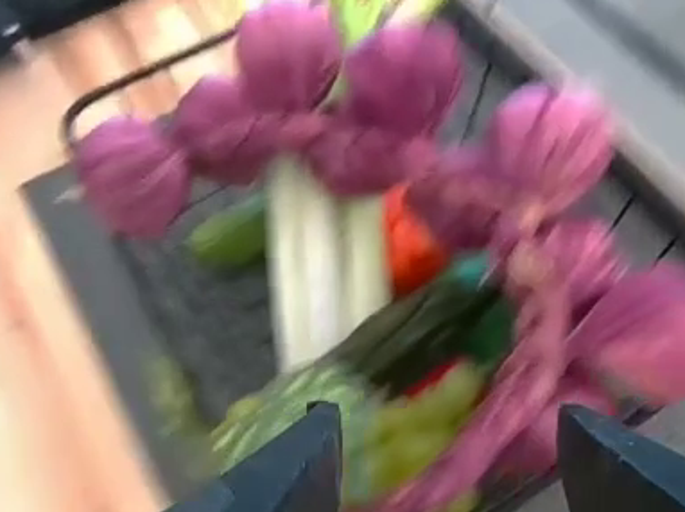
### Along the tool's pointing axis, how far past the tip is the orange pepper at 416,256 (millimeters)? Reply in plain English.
Around 224mm to go.

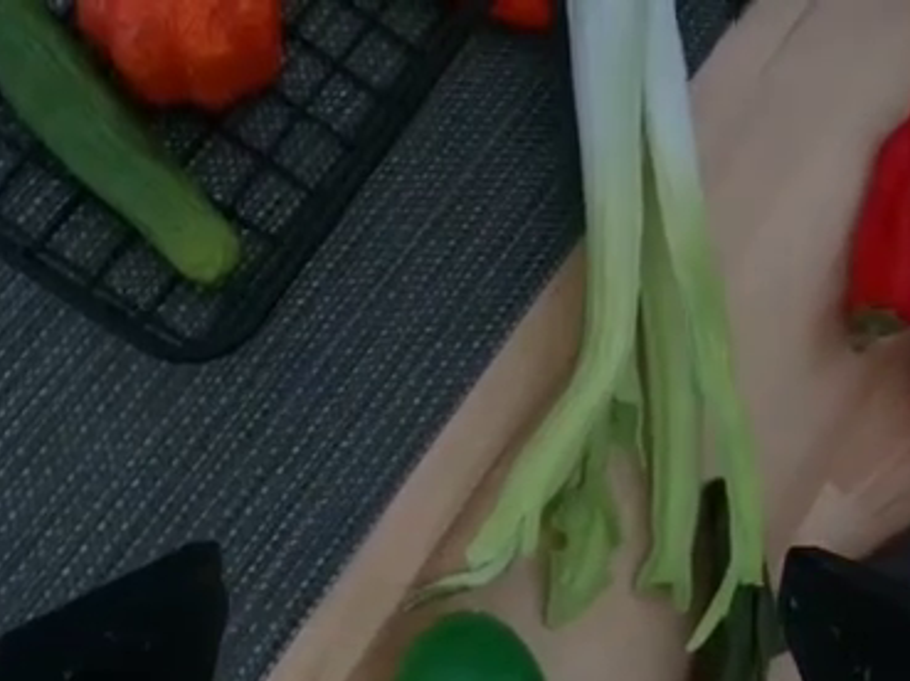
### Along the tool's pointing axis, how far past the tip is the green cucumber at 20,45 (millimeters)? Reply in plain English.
Around 232mm to go.

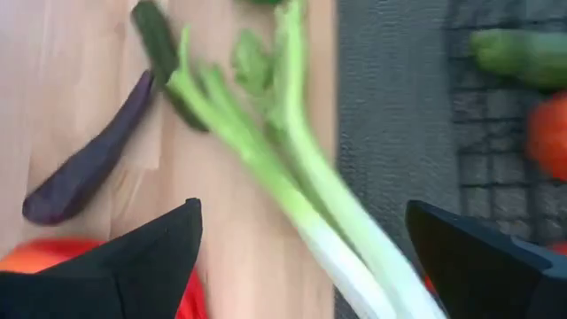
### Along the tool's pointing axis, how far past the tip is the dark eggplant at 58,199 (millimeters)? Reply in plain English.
Around 122mm to go.

